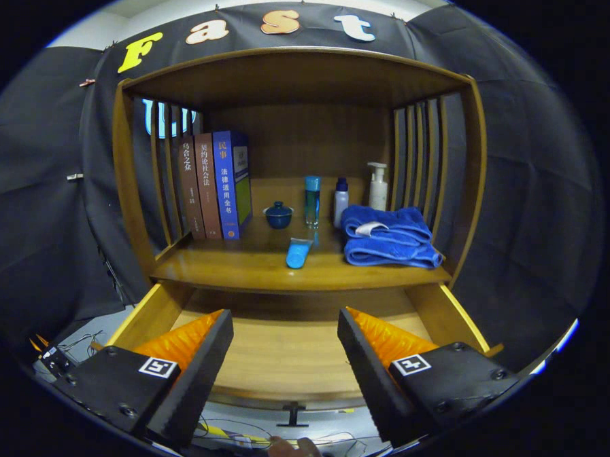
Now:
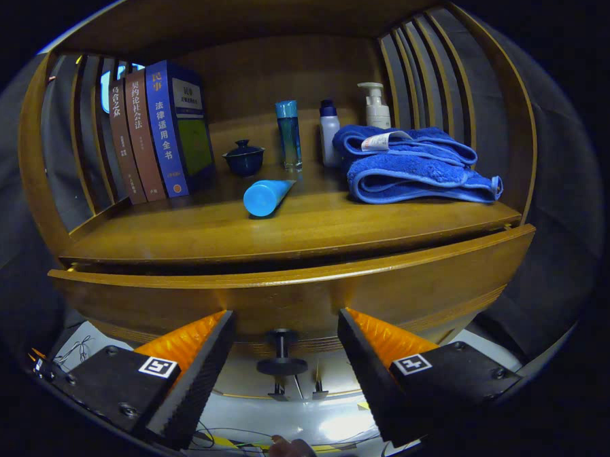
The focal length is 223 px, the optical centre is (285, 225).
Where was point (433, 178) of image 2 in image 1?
[393, 255]
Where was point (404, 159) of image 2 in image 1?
[377, 243]
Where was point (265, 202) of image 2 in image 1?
[297, 260]
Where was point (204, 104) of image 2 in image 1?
[249, 161]
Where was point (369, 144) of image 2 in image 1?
[360, 231]
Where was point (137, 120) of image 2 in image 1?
[205, 178]
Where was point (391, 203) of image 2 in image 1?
[367, 266]
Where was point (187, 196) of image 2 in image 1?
[237, 240]
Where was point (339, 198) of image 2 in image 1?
[339, 259]
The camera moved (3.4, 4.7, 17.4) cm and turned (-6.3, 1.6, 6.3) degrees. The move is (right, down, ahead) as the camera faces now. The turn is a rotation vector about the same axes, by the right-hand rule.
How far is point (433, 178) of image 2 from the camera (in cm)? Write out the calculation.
Same point in image 1: (393, 255)
Lens distortion: too large to triangulate
Estimated depth ≈ 16.6 cm
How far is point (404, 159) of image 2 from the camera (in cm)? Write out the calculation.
Same point in image 1: (377, 243)
Lens distortion: too large to triangulate
Estimated depth ≈ 17.3 cm
